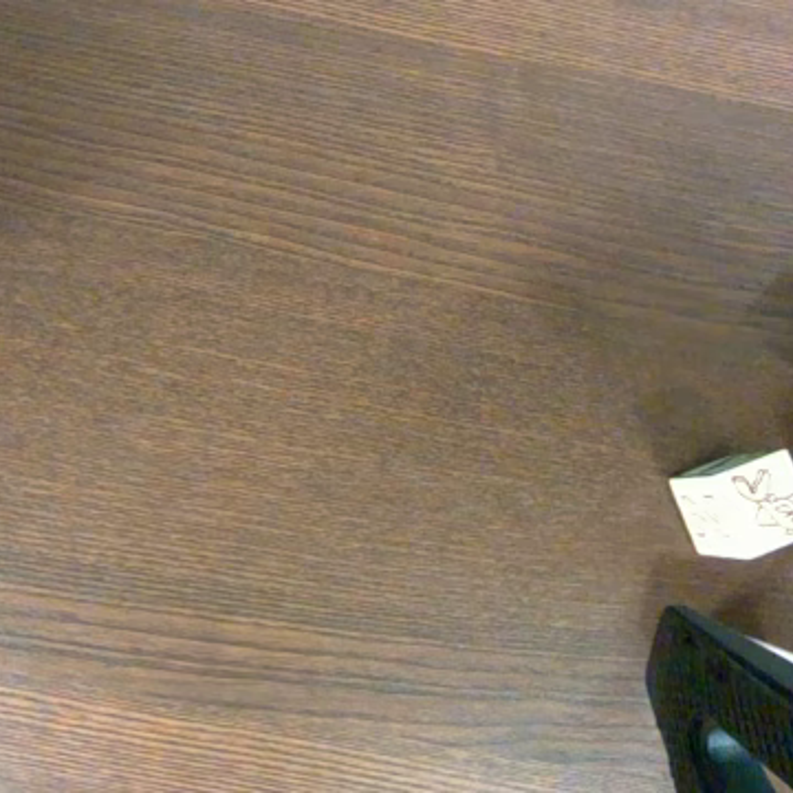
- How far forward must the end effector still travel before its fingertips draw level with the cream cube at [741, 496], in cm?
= 13.4
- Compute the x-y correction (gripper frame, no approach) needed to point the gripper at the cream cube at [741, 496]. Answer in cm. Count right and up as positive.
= 15.0, -6.5
